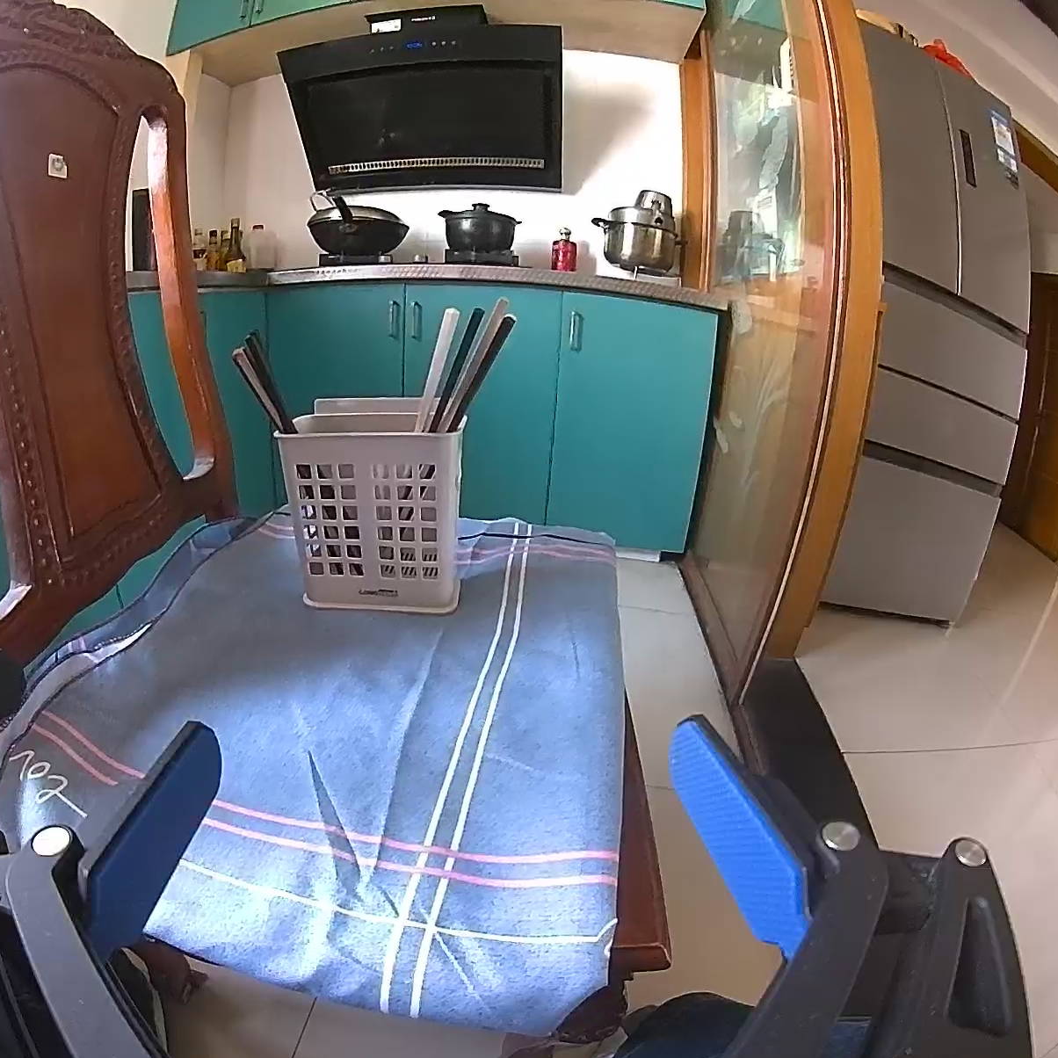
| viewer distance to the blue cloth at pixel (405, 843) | 9.7 inches |
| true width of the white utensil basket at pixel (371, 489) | 5.3 inches |
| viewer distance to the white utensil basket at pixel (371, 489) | 15.9 inches |
